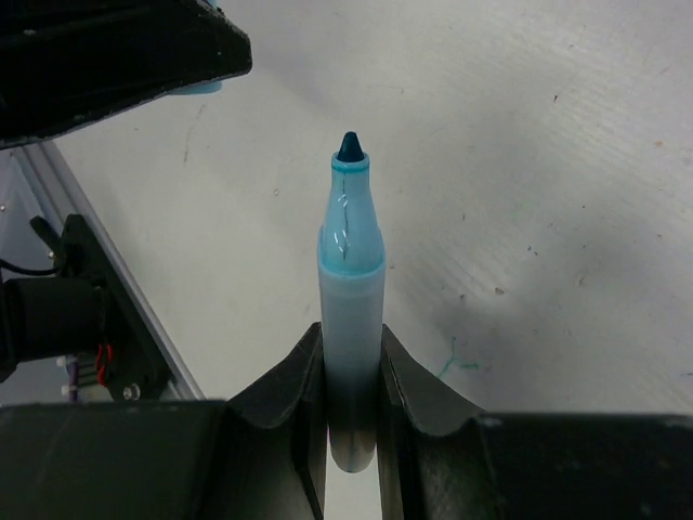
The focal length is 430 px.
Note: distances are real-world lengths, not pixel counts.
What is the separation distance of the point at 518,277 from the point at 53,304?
0.32 m

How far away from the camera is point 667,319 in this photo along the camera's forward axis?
0.441ft

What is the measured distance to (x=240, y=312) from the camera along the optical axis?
0.26 m

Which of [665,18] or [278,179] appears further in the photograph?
[278,179]

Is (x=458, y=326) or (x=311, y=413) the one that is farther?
(x=458, y=326)

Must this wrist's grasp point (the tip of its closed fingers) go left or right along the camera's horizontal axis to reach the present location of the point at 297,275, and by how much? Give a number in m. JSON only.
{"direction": "left", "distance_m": 0.030}

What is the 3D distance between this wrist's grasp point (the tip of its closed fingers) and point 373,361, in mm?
48

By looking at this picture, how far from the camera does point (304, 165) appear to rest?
8.93 inches

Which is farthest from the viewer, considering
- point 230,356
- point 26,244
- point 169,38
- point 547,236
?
point 26,244

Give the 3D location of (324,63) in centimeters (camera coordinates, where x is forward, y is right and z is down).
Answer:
(21.8, -1.6, -10.4)

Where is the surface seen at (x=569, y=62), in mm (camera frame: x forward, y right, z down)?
(150, 76, -73)

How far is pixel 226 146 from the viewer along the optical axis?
0.27m

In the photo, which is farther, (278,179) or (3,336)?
(3,336)

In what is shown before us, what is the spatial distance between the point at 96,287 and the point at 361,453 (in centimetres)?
30.4

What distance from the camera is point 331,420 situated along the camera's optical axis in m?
0.11

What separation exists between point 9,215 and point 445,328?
0.58 meters

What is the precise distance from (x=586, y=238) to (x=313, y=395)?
0.11 meters

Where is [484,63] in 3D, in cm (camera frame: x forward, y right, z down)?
(16.8, 5.1, -8.1)

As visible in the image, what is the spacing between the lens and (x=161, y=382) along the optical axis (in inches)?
12.01

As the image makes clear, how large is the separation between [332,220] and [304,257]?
14.8cm

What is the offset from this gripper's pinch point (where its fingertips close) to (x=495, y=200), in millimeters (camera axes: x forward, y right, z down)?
(17, 56, -44)

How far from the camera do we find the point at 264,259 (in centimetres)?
24.7

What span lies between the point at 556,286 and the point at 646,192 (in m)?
0.04

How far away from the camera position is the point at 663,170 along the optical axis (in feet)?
0.44

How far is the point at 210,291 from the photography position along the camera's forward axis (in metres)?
0.28

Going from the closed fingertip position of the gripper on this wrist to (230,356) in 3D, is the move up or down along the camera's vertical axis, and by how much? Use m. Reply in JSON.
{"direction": "down", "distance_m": 0.039}

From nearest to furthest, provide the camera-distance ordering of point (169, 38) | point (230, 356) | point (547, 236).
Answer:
point (169, 38) < point (547, 236) < point (230, 356)
